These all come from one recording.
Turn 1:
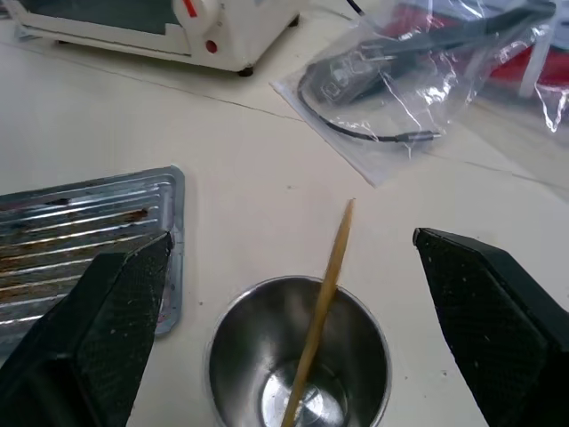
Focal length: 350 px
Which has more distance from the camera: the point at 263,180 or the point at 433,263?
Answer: the point at 263,180
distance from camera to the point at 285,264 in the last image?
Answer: about 9.3 in
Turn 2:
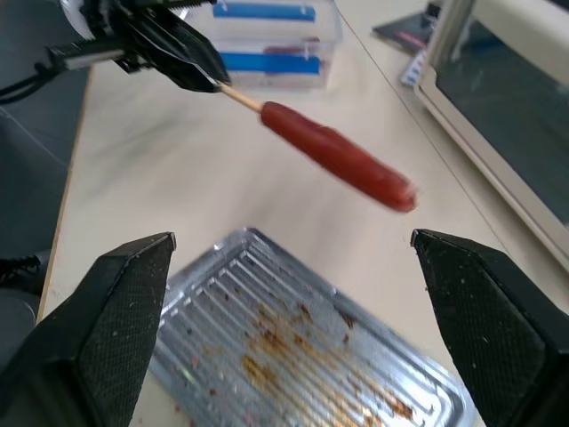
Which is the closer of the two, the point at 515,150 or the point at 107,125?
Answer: the point at 515,150
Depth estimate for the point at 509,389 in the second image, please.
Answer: about 2.4 in
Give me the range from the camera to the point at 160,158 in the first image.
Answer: about 12.6 in
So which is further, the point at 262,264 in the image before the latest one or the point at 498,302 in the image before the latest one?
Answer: the point at 262,264 in the image before the latest one
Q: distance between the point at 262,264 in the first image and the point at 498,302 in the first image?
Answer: about 7.1 in
